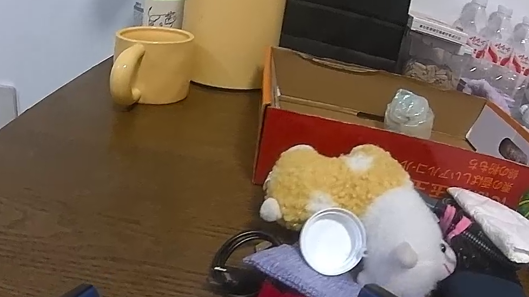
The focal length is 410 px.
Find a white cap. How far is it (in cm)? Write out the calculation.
Pixel: (332, 236)
Edges: (299, 241), (365, 241)
Span in the image = 365 - 299 = 66 px
True span: about 4.1 cm
Distance = focal length * true span / span in the image = 410 * 4.1 / 66 = 25.5 cm
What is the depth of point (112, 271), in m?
0.236
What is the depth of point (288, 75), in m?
0.506
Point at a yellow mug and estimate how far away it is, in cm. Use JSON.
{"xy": [151, 70], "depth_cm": 43.7}
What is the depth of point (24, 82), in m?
0.876
